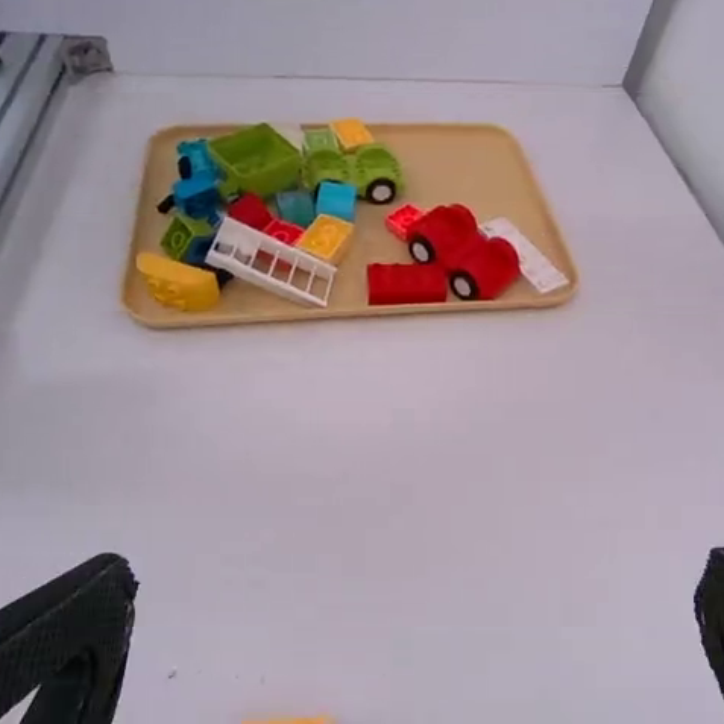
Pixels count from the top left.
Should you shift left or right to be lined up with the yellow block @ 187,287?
Left
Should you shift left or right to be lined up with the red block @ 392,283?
Left
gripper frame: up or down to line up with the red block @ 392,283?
Down
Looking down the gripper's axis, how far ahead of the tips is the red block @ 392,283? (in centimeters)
Roughly 39.1 centimeters
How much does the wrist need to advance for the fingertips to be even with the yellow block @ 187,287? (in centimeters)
Roughly 35.4 centimeters
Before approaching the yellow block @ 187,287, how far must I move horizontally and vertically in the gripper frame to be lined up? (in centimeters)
Left: 17.3 centimeters, then down: 6.8 centimeters
